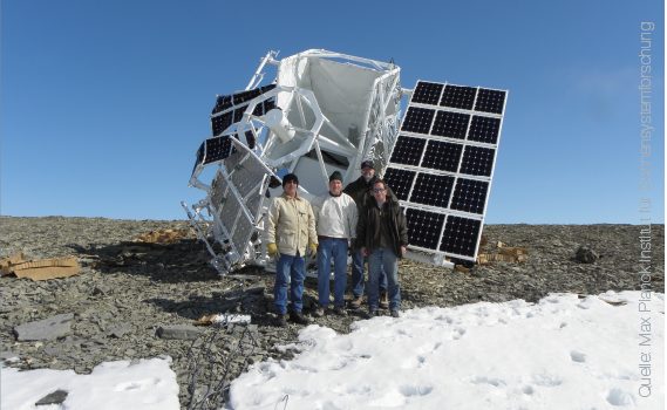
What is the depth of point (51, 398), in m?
4.70
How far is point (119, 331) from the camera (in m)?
6.74
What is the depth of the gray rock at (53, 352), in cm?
598.0
